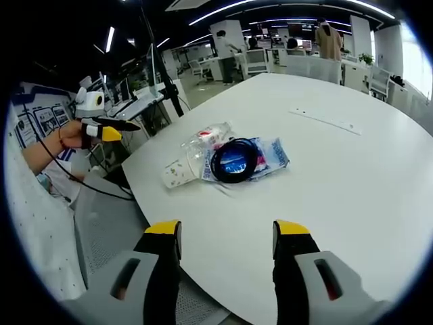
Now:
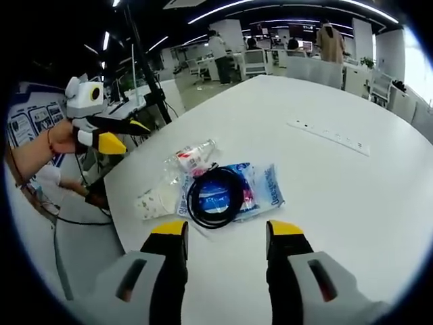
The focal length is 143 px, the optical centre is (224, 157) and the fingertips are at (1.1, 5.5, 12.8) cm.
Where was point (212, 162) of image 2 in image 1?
[229, 137]
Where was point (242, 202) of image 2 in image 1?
[256, 165]
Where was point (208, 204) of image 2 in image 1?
[227, 168]
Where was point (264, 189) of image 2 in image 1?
[272, 156]
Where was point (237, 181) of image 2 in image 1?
[251, 149]
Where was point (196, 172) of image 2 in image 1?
[216, 146]
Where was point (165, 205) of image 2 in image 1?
[193, 170]
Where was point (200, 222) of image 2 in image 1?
[221, 182]
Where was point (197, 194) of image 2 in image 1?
[219, 161]
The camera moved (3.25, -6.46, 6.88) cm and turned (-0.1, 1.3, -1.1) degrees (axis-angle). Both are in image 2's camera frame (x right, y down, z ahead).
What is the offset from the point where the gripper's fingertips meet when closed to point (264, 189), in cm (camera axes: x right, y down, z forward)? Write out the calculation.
Match in image 1: (272, 156)
Lens distortion: too large to triangulate
Estimated depth ~ 26.5 cm
Right of the camera ~ 7.8 cm
Down from the camera ~ 6.2 cm
Offset = (right, down, depth) - fingertips = (7.8, 6.2, 26.5) - (1.1, 5.5, 12.8) = (6.7, 0.7, 13.7) cm
Would the fingertips close on that exact spot? no
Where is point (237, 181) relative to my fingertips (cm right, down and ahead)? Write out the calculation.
Match in image 1: (251, 149)
Lens distortion: small
Without the rotation = (251, 149) rotated by (0.1, -1.3, 1.1) degrees = (248, 149)
Disparity in y = 149 - 181 = -32 px
Pixels from centre = 149 - 157 = -8 px
Depth = (focal length * move down - pixels from centre * move ahead) / disparity = (143 * (-6.46) - (-8) * 6.88) / (-32) = (-923.78 - (-55.04)) / (-32) = -868.74 / (-32) = 27.1 cm
Right of the camera = (x - centre x) * depth / focal length = (237 - 224) * 27.1 / 143 = 2.5 cm
Down from the camera = (y - centre y) * depth / focal length = (181 - 157) * 27.1 / 143 = 4.5 cm
Offset = (right, down, depth) - fingertips = (2.5, 4.5, 27.1) - (1.1, 5.5, 12.8) = (1.4, -1.0, 14.3) cm
Would the fingertips close on that exact spot? no
